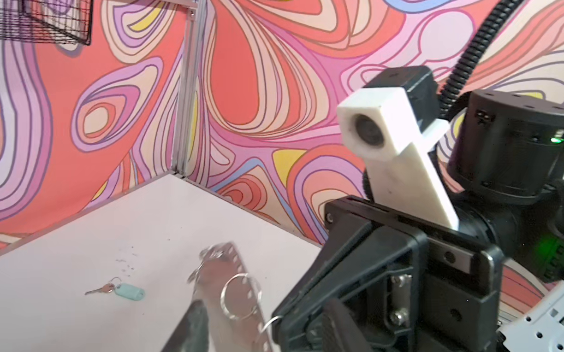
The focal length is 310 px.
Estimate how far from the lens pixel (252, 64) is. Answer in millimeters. 761
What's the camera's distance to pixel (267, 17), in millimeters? 710
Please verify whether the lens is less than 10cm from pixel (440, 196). No
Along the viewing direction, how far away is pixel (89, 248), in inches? 23.0
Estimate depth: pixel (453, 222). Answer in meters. 0.181
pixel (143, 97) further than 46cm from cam Yes
